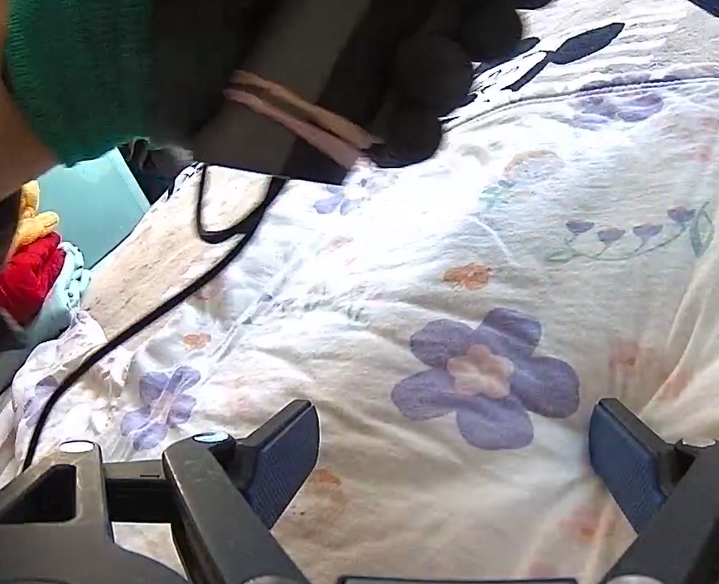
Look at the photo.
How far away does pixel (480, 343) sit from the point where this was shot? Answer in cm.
17.6 cm
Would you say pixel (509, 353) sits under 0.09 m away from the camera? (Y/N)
N
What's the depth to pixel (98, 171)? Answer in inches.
50.7 in
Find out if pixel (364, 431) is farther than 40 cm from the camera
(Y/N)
N
